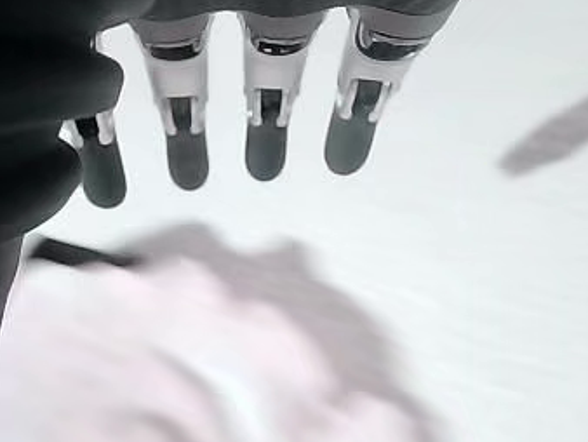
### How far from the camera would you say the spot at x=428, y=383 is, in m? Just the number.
0.27

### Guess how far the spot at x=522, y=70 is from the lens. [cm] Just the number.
34

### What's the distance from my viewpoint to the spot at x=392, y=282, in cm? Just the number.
30

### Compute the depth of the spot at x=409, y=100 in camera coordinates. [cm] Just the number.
36

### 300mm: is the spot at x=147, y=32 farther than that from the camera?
no

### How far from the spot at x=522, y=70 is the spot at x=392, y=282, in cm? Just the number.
14

